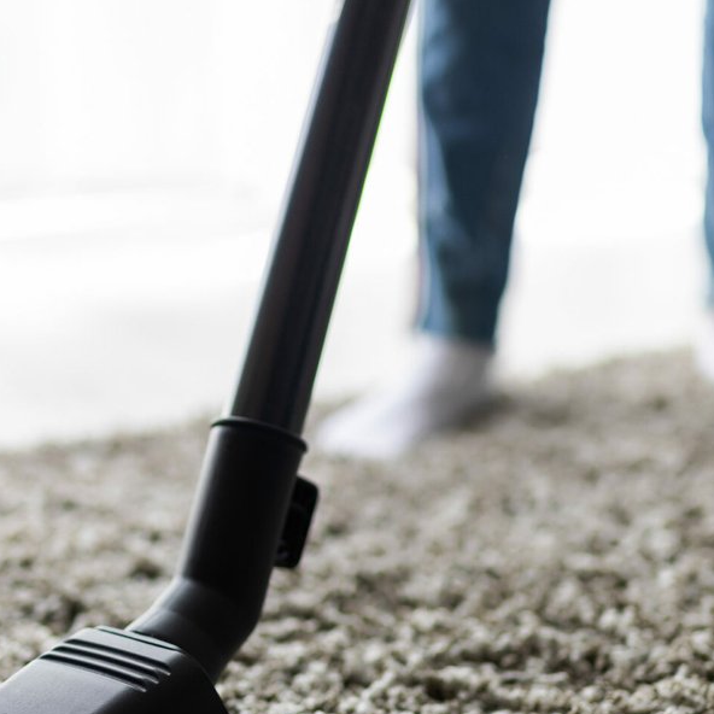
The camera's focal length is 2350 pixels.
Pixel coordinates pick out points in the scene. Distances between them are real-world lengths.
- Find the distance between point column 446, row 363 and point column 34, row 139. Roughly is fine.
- Approx. 3 ft.
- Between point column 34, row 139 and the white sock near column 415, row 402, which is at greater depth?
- Point column 34, row 139.
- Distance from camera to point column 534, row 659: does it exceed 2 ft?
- Yes.
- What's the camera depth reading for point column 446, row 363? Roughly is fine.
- Approx. 6 ft.
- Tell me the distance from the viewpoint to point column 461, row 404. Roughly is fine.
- Approx. 6 ft.
